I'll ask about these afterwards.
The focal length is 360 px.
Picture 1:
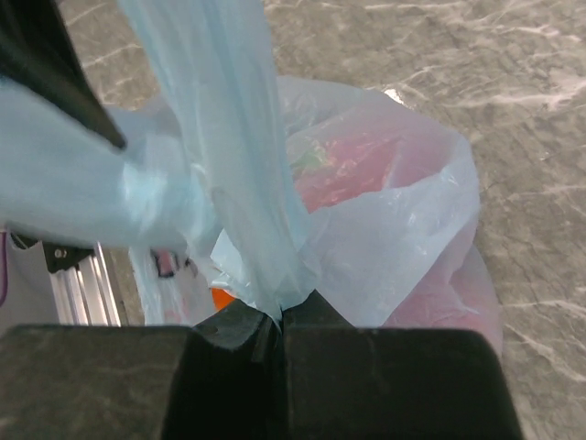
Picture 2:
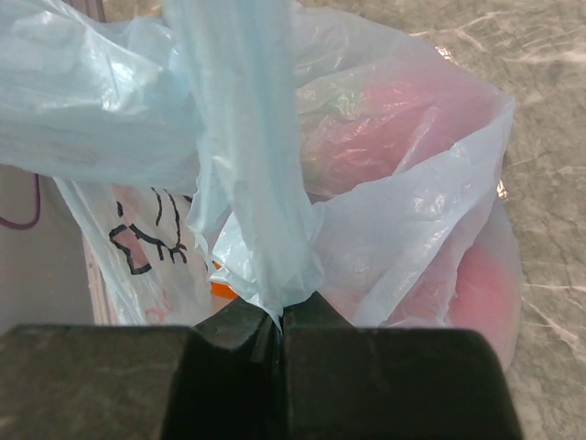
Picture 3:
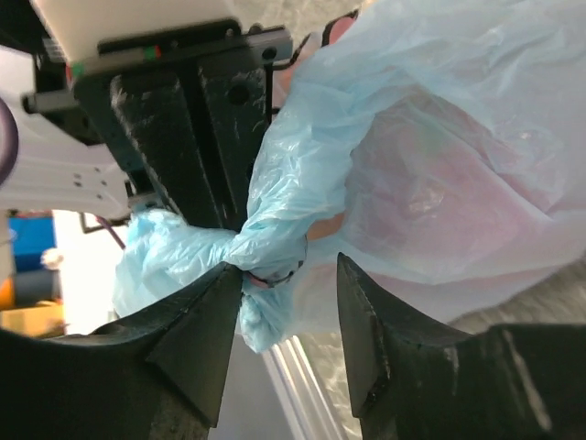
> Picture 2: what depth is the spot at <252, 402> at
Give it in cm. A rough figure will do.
6
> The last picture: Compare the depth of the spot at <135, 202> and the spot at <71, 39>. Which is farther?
spot at <135, 202>
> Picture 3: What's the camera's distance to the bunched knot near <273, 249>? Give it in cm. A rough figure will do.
13
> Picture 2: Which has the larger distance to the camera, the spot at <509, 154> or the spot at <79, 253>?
spot at <79, 253>
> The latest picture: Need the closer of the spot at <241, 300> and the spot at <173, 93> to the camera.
spot at <173, 93>
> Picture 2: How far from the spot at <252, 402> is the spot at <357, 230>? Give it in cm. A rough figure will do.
12
